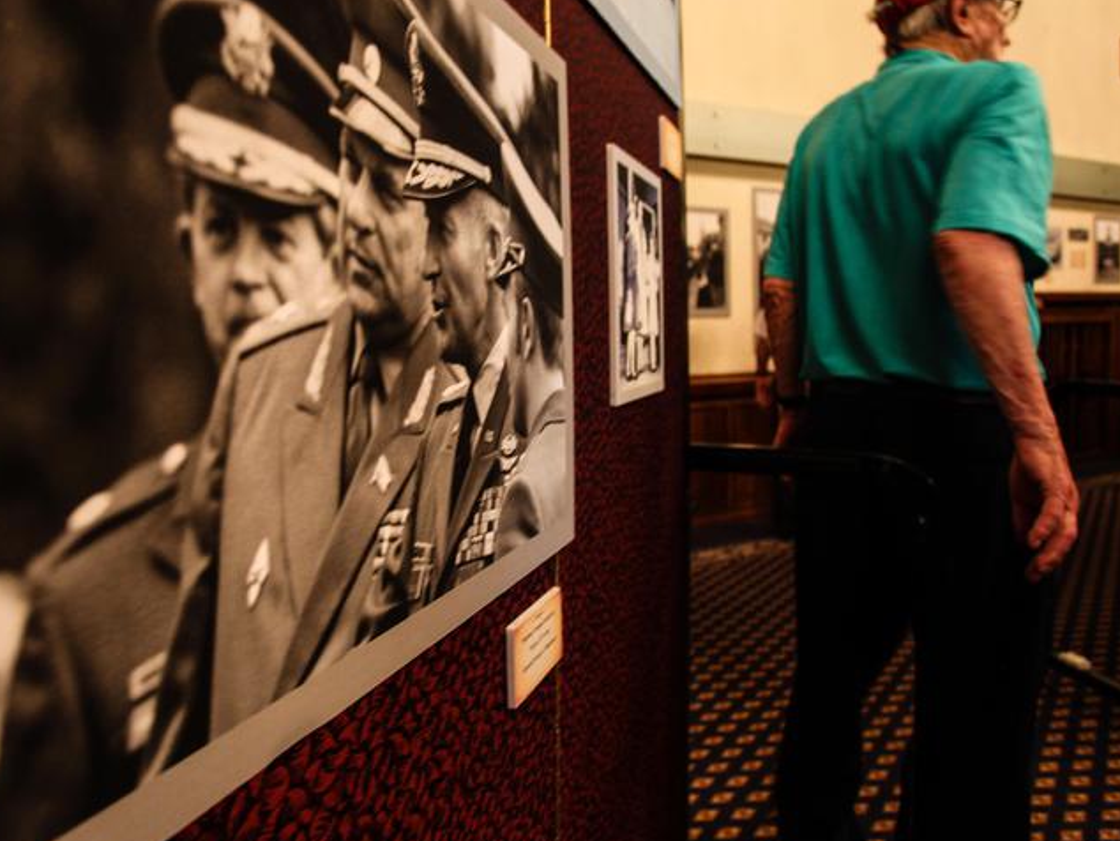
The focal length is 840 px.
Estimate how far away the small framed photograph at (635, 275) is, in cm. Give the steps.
Edge pixels: (627, 152), (629, 404)
Physical span ≈ 34.6 cm
Apparent span = √((629 − 627)² + (404 − 152)²) = 252 px
Distance = focal length × physical span / apparent span = 840 × 34.6 / 252 = 115.3 cm
